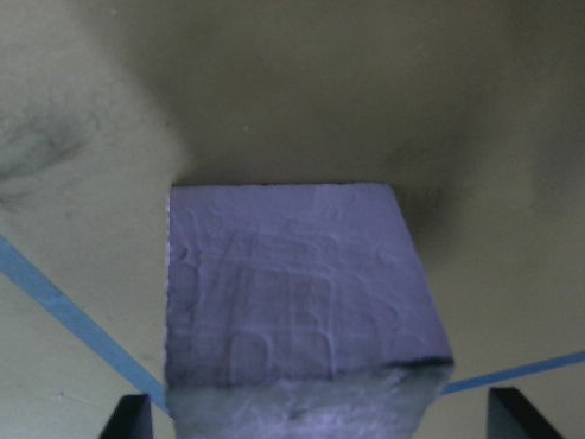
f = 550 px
Guess how far the spot at <236, 371> is from the lens.
=> 114 millimeters
distance from camera to the purple block located at <297, 306>? It may not be in the frame, in which case answer N/A.
=> 125 millimeters
Tell me: the spot at <64, 113> or the spot at <40, 250>, which is nearer the camera?
=> The spot at <64, 113>
